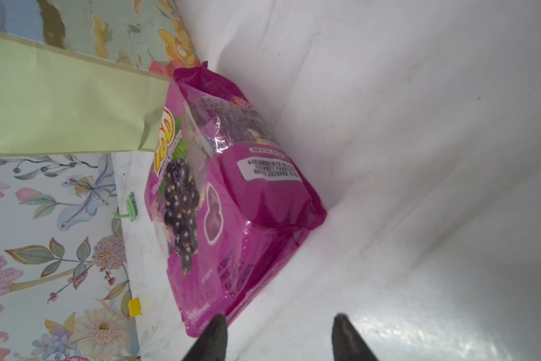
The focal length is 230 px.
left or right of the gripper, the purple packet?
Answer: Left.
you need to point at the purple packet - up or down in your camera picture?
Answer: Up.
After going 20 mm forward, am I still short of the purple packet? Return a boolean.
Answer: True
